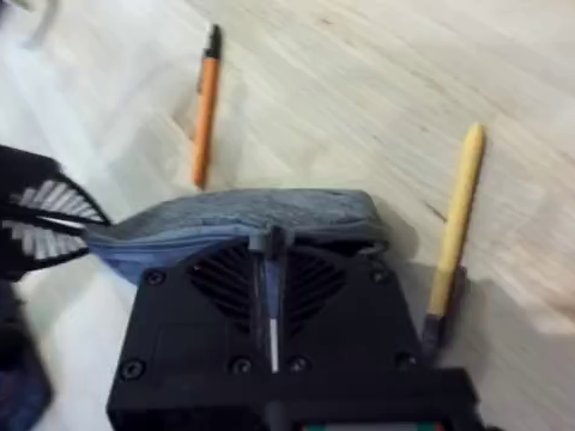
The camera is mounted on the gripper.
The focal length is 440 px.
<question>Estimate the distance that separates the yellower pen at (455, 217) and point (488, 284). I need it in mm.</question>
<answer>41 millimeters</answer>
<question>Of the two, point (101, 216) and point (498, 376), which one is farther back?</question>
<answer>Point (101, 216)</answer>
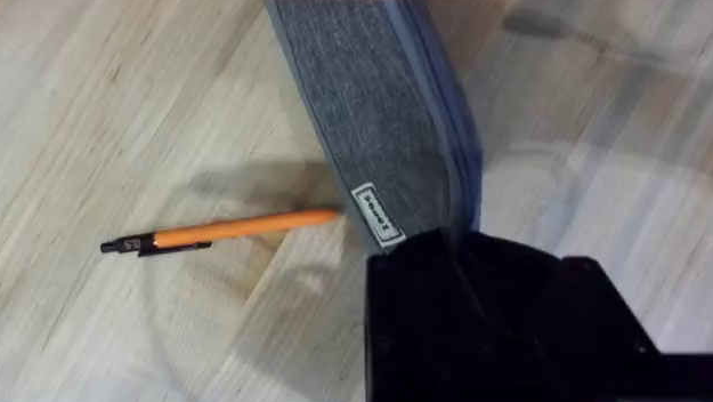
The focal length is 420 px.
<question>Estimate the distance that separates point (288, 207) and the bag at (377, 134). I need it in mm.</question>
<answer>84 millimeters</answer>
<question>Of the two, point (527, 157) and the bag at (377, 134), which one is farther back?</question>
<answer>Point (527, 157)</answer>
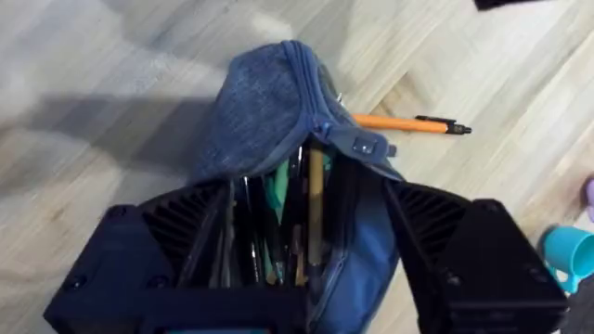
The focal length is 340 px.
<question>Estimate the distance that separates point (337, 33) and point (147, 311). I need it in mm.</question>
<answer>243 millimeters</answer>
<question>Of the two, point (480, 70) and the bag at (265, 111), which one is farther back?</question>
<answer>Point (480, 70)</answer>
